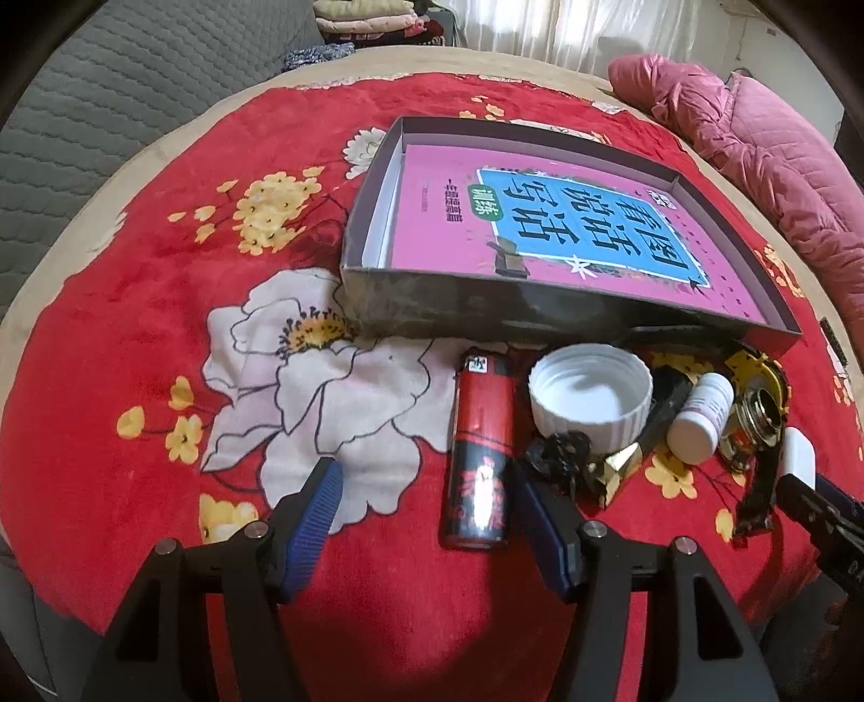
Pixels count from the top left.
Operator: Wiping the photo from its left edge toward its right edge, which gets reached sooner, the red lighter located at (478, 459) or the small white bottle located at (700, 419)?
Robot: the red lighter
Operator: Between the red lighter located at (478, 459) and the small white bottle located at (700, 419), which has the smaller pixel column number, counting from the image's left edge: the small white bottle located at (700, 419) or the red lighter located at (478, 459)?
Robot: the red lighter
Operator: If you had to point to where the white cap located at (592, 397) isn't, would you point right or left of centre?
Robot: left
